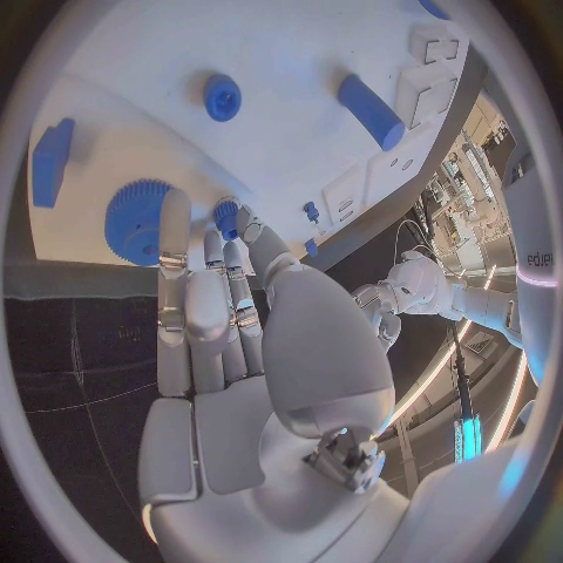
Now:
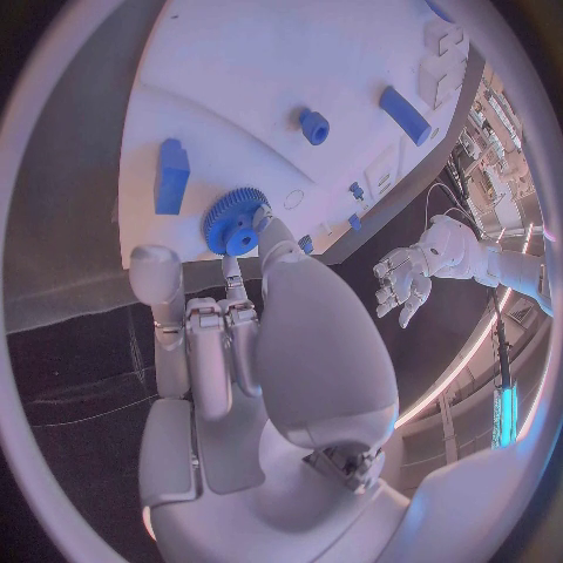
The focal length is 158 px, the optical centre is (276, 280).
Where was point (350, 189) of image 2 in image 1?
[303, 208]
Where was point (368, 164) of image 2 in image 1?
[327, 183]
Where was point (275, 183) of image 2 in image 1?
[194, 182]
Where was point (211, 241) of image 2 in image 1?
[113, 243]
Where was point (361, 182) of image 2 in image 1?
[318, 203]
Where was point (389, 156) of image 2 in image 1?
[354, 178]
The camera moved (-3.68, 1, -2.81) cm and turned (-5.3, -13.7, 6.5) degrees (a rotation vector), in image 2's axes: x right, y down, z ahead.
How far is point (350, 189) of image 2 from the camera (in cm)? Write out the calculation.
In image 1: (303, 208)
Lens distortion: too large to triangulate
Estimated depth ≈ 19.3 cm
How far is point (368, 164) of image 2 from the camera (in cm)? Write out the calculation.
In image 1: (327, 183)
Lens distortion: too large to triangulate
Estimated depth ≈ 16.1 cm
